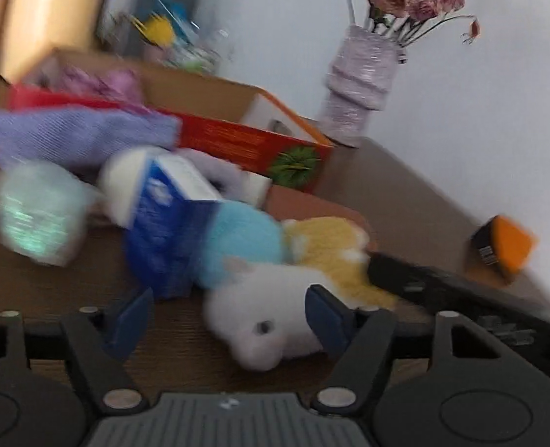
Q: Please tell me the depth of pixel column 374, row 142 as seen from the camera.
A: 911 millimeters
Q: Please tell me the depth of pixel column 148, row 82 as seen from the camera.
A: 463 millimeters
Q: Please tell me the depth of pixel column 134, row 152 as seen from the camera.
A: 227 millimeters
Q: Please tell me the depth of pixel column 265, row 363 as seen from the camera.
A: 174 millimeters
